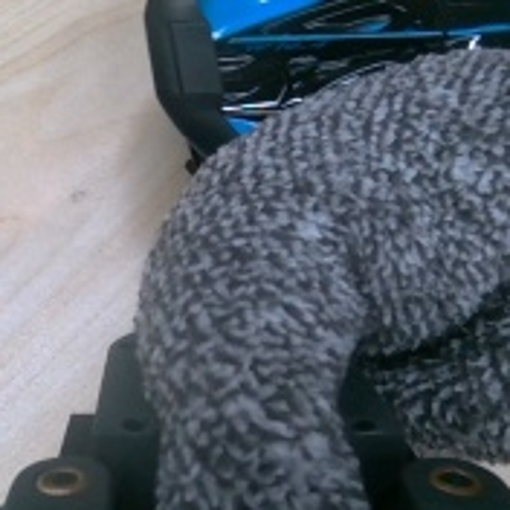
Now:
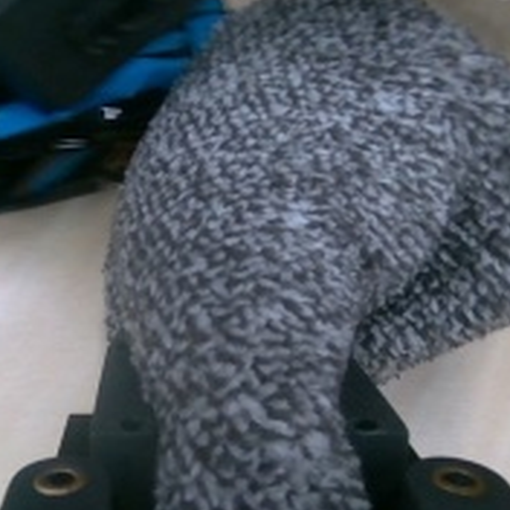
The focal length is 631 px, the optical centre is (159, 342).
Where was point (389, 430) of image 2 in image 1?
on the gripper
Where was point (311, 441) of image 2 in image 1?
moved
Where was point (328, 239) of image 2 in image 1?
moved
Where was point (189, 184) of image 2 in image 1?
moved
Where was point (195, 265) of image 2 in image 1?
moved
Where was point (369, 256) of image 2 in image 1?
moved
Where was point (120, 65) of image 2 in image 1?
moved
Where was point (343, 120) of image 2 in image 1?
moved
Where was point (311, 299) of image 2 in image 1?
moved
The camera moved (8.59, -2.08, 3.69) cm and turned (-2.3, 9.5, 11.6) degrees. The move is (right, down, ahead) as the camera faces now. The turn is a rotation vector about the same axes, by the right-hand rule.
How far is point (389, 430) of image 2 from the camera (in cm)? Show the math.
In image 1: it moves with the camera, so can't triangulate
Depth ≈ 7.6 cm
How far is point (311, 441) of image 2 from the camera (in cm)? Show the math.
In image 1: it moved, so can't triangulate
Depth ≈ 6.9 cm
